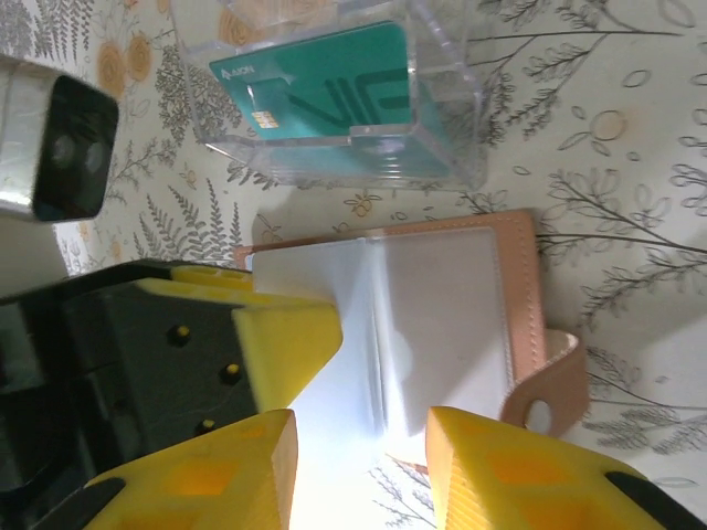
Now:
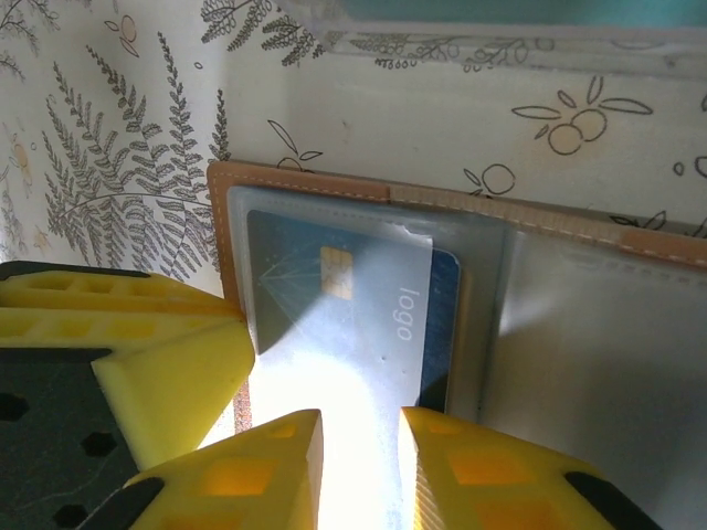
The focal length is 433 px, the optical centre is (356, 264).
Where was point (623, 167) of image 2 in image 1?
[378, 219]
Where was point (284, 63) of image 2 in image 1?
[263, 189]
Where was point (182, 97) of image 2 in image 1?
[217, 207]
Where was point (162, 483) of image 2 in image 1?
on the gripper
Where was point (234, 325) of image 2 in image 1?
moved
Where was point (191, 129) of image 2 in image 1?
[221, 222]
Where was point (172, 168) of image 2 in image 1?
[211, 243]
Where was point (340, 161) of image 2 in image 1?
[288, 229]
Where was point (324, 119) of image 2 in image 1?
[280, 212]
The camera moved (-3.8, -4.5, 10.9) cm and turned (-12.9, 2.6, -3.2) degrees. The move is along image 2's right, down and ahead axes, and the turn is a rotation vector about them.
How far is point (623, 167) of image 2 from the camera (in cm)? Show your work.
Match in image 1: (378, 219)
Lens distortion: small
With the camera's turn undone = (378, 219) rotated by (12.9, -2.6, 3.2) degrees = (364, 117)
Parallax in x = 364 - 623 = -259 px
Pixels from centre = 364 - 356 = 8 px
Depth = (focal length * move right - pixels from centre * move ahead) / parallax = (433 * (-3.8) - 8 * 10.9) / (-259) = (-1645.4 - 87.2) / (-259) = -1732.6 / (-259) = 6.7 cm
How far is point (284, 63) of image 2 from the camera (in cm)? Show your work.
Match in image 1: (263, 189)
Lens distortion: small
With the camera's turn undone = (263, 189) rotated by (12.9, -2.6, 3.2) degrees = (242, 75)
Parallax in x = 242 - 284 = -42 px
Pixels from centre = 242 - 356 = -114 px
Depth = (focal length * move right - pixels from centre * move ahead) / parallax = (433 * (-3.8) - (-114) * 10.9) / (-42) = (-1645.4 - (-1242.6)) / (-42) = -402.8 / (-42) = 9.6 cm
